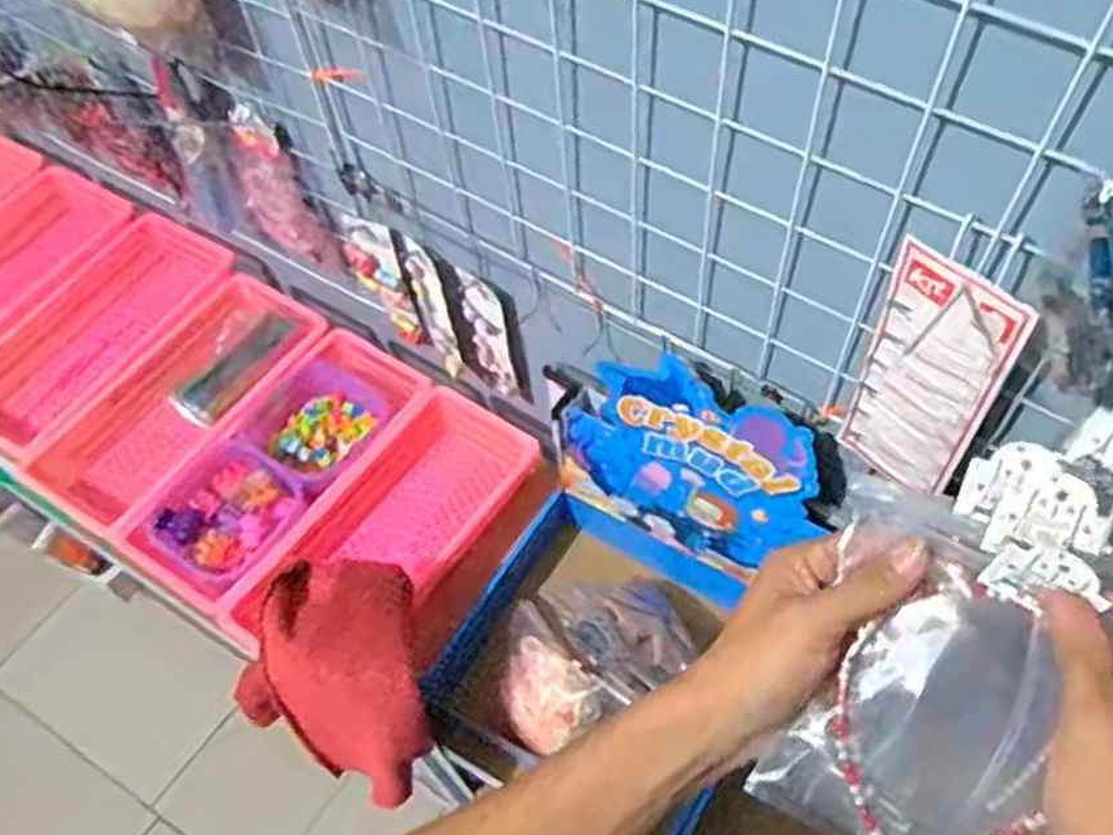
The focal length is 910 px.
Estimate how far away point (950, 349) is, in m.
0.567
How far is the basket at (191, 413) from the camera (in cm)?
92.6
